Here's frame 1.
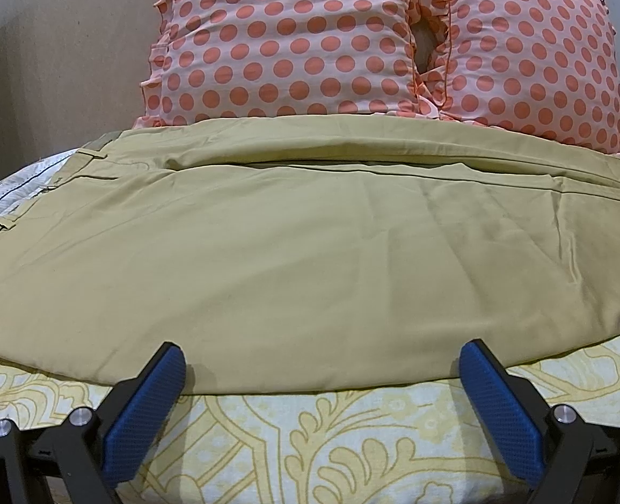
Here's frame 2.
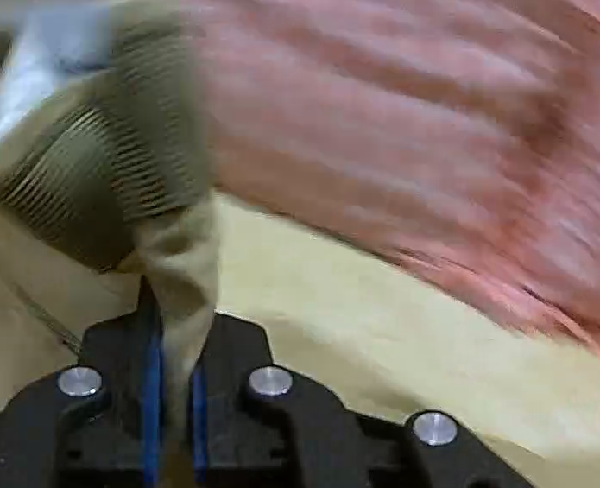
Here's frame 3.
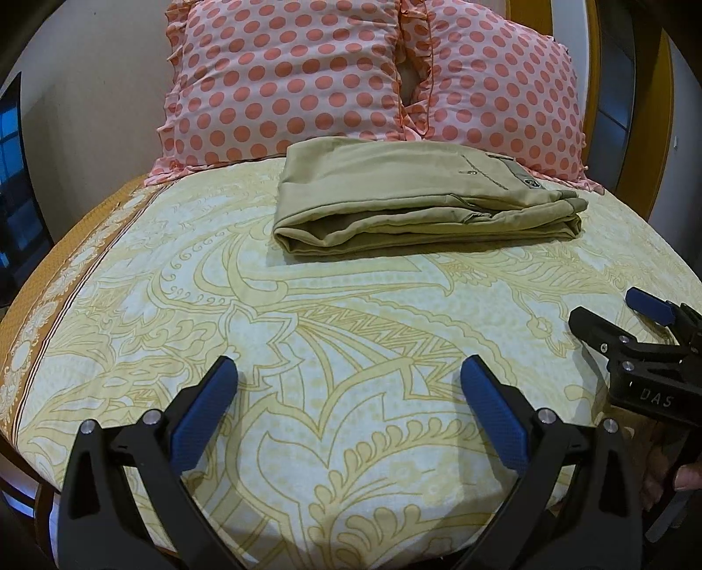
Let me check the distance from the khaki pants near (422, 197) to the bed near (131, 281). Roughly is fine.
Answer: 235 mm or so.
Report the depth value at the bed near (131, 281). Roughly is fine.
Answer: Close to 167 mm.
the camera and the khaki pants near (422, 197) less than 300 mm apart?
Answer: Yes.
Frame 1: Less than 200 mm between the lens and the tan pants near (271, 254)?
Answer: Yes.
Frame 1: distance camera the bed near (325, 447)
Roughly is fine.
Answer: Close to 92 mm.
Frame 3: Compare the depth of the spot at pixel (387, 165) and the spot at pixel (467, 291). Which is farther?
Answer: That would be the spot at pixel (387, 165).
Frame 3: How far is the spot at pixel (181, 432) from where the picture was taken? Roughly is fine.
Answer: Its depth is about 62 mm.
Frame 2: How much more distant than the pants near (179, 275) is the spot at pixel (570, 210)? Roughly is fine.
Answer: About 459 mm further away.
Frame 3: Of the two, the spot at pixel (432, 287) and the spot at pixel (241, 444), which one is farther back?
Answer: I'd go with the spot at pixel (432, 287).
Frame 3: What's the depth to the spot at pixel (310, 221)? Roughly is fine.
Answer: I'd say 175 mm.
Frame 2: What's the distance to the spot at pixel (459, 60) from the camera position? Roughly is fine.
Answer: Roughly 476 mm.
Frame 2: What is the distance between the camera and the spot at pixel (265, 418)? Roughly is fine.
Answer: I'd estimate 82 mm.
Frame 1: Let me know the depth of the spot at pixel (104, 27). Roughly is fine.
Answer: Close to 494 mm.
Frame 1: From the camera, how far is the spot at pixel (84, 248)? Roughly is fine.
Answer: It's 174 mm away.
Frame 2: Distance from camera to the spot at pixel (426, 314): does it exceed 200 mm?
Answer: Yes.
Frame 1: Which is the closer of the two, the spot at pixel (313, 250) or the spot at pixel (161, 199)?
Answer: The spot at pixel (313, 250).
